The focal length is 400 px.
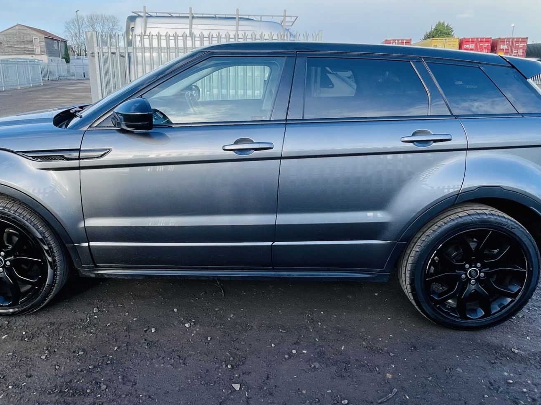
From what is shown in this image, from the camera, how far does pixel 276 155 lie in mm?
2439

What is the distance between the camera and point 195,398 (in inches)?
86.3

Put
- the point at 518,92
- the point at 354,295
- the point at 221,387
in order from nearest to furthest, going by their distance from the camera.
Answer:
the point at 221,387, the point at 518,92, the point at 354,295

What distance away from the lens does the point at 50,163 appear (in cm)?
243

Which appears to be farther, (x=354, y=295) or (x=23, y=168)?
(x=354, y=295)

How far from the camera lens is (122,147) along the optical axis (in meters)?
2.41

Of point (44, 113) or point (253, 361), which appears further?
point (44, 113)

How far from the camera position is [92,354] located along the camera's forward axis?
244 centimetres

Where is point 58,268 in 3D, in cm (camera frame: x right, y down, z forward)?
(-140, 43, 262)

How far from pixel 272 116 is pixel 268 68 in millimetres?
390

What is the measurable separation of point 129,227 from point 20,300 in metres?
0.95

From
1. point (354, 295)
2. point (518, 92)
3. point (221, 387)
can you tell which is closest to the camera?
point (221, 387)

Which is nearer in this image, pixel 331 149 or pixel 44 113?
pixel 331 149

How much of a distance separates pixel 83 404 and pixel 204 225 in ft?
3.72

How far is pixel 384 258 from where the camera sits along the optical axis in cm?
268

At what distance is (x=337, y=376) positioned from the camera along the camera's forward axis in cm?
239

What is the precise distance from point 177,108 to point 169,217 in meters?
0.72

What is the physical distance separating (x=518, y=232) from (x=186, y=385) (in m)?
2.19

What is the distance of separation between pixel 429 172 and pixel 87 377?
2328 millimetres

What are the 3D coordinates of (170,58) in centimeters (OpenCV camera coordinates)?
(-223, -323, 861)

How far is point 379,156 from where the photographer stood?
97.7 inches

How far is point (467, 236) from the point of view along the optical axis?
2701mm

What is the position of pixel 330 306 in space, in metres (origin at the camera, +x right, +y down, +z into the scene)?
(0.43, 0.75, 3.04)
